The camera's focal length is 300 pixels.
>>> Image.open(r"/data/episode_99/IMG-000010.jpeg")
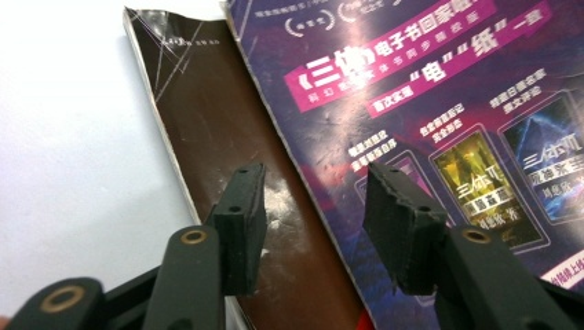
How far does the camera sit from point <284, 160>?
Estimated at 5.7 inches.

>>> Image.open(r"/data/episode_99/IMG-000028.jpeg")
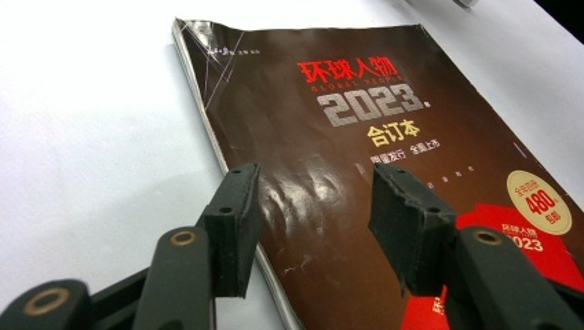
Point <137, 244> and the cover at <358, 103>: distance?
I get 5.5 inches.

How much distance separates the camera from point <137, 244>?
Point <137, 244> sits about 4.4 inches away.

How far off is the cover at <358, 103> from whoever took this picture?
It's 7.2 inches away.

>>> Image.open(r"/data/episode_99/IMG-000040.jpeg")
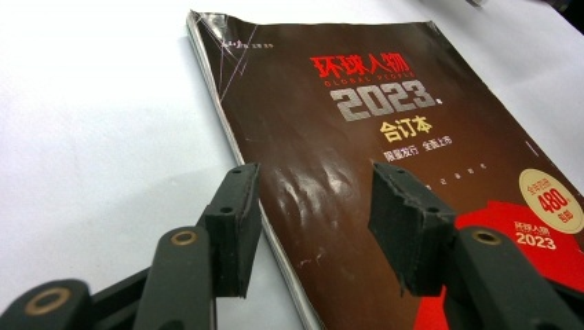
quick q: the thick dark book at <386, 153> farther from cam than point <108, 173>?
Yes.

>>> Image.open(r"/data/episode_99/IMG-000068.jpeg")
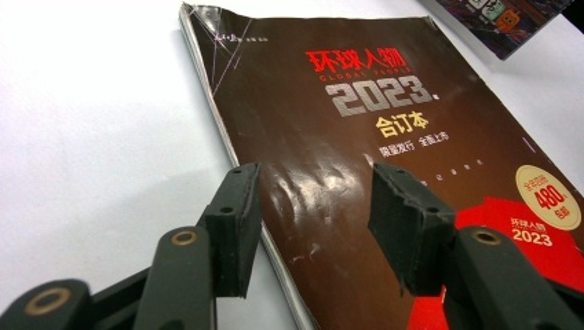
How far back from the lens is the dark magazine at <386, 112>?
It's 7.0 inches away.

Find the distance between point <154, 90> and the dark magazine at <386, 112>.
About 5.0 inches.

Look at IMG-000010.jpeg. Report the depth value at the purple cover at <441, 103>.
Estimated at 6.2 inches.

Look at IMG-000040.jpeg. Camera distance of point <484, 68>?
Its depth is about 10.3 inches.

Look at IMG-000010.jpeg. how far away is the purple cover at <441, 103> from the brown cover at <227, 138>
Roughly 4.4 inches in a straight line.

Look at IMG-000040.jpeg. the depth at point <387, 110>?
Roughly 7.1 inches from the viewpoint.

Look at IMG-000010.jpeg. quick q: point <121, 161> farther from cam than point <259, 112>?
No.

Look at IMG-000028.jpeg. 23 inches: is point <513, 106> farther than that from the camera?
No.

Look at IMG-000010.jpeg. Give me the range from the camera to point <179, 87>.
It's roughly 5.7 inches from the lens.

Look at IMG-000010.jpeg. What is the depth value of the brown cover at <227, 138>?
The depth is 5.6 inches.

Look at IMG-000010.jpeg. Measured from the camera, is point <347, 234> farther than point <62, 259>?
Yes.

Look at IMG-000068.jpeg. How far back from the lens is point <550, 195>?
I'd estimate 7.3 inches.

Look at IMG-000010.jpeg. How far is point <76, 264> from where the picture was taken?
4.1 inches from the camera.

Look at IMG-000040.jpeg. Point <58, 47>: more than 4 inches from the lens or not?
Yes.

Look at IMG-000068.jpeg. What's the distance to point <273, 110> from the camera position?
It's roughly 5.9 inches from the lens.

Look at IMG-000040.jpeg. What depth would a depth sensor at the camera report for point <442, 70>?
That's 8.9 inches.

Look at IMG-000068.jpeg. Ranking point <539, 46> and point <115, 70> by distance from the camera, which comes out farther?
Farther: point <539, 46>

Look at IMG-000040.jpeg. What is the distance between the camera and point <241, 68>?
I'd estimate 6.2 inches.

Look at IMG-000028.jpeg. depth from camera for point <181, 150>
That's 5.4 inches.

